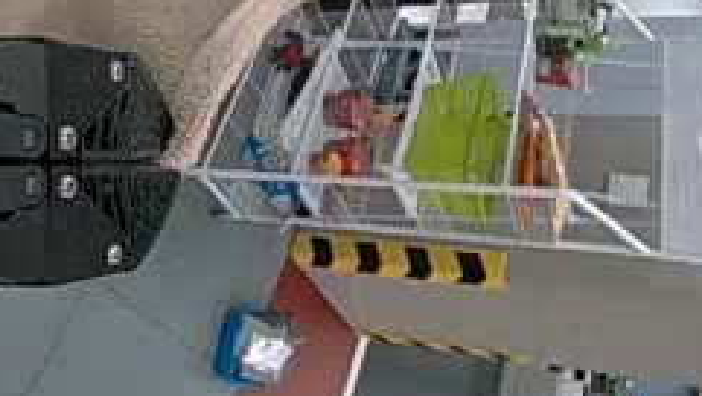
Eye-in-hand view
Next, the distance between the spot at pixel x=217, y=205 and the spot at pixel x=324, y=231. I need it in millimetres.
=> 520 mm
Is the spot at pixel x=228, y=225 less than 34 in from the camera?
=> No
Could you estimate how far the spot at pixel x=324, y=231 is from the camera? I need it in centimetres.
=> 237.5 cm
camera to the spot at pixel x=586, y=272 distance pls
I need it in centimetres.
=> 198.9 cm
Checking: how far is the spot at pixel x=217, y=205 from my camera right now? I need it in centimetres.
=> 197.3 cm
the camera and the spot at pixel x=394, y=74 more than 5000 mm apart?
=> No
